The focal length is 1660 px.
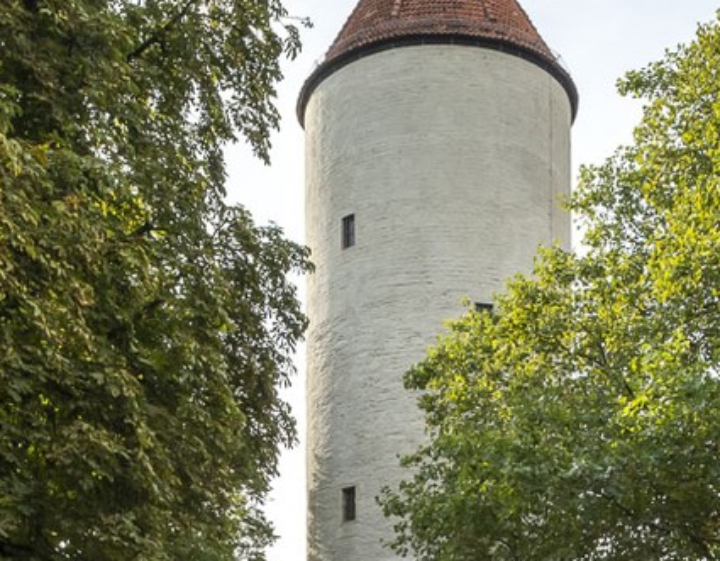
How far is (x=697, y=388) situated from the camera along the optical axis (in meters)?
26.9

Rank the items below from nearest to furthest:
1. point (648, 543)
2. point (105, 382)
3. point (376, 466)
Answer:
1. point (105, 382)
2. point (648, 543)
3. point (376, 466)

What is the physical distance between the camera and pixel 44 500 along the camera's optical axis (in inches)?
683

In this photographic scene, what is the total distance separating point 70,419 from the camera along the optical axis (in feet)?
56.4

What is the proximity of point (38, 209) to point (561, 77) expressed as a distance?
3060cm

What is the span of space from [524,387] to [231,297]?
1214 cm

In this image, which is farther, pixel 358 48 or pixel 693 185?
pixel 358 48

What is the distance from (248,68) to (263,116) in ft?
3.49

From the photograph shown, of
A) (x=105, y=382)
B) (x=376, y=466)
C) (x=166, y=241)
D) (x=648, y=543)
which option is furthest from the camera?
(x=376, y=466)

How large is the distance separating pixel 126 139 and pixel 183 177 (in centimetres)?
162

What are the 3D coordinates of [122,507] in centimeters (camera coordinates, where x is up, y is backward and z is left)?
(-239, -1746, 250)

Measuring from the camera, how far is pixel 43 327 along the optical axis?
52.1ft

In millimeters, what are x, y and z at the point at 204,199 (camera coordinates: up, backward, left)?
(1076, -22466, 2079)

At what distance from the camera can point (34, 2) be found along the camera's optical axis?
19.5m

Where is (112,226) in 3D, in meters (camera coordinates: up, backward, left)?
(0.58, -18.41, 2.70)

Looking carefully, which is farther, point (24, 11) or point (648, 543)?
point (648, 543)

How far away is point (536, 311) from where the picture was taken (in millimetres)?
33659

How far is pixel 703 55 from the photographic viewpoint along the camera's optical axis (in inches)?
1354

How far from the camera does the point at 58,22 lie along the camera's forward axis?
18.9 m

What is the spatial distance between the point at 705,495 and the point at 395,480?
45.3 ft

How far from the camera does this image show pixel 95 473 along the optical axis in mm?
16817

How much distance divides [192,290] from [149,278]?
1.61 metres
